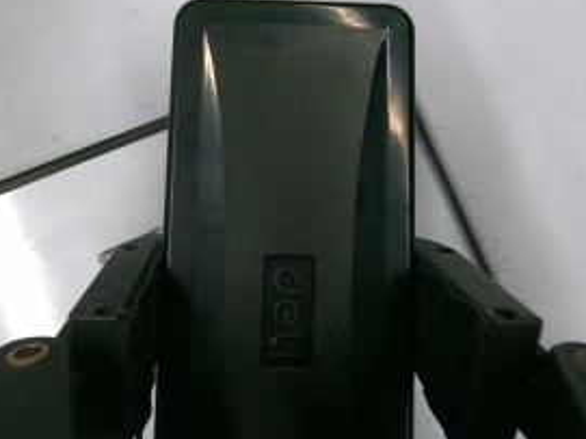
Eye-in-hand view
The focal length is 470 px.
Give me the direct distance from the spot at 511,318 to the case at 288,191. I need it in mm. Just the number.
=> 38
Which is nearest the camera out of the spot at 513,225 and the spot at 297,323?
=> spot at 297,323
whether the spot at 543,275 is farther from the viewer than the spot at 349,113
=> yes
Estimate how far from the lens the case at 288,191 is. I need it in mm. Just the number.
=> 81
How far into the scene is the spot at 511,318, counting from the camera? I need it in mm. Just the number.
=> 67
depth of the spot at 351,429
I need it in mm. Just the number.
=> 75
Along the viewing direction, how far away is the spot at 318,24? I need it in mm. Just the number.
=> 84
